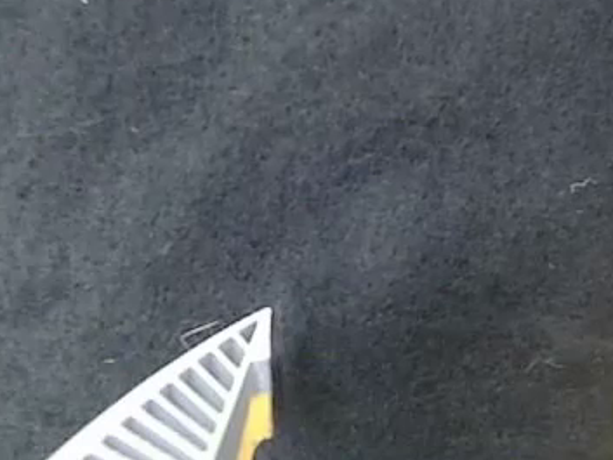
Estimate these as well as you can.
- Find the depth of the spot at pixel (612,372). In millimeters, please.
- 128 millimeters
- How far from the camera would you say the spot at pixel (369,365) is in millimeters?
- 128 millimeters
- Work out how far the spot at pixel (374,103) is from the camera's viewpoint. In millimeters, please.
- 123 millimeters
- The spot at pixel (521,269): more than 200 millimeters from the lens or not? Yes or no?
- no
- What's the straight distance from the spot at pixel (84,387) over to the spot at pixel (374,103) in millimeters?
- 65 millimeters
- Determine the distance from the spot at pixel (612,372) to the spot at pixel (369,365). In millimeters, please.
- 39 millimeters
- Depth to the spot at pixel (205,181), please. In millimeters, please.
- 125 millimeters
